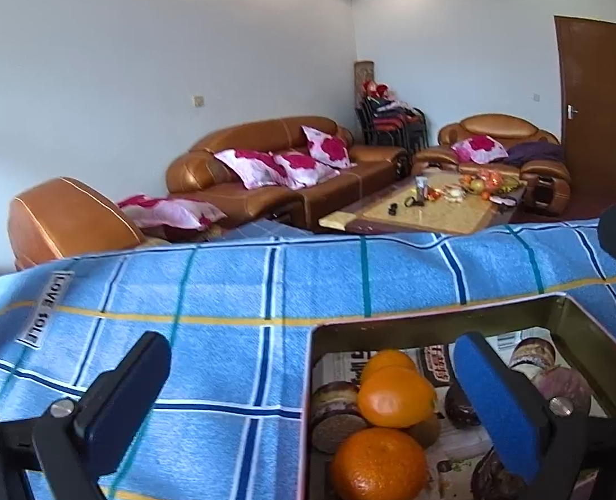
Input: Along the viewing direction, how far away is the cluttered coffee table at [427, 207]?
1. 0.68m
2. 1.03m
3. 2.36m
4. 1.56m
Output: 4.
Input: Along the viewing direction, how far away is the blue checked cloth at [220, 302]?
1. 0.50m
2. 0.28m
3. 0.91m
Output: 2.
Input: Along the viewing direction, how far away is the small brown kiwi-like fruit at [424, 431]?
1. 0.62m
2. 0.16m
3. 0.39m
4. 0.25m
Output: 2.
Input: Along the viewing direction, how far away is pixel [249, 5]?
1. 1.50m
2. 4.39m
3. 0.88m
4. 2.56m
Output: 4.
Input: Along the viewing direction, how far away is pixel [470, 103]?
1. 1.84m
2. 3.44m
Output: 2.
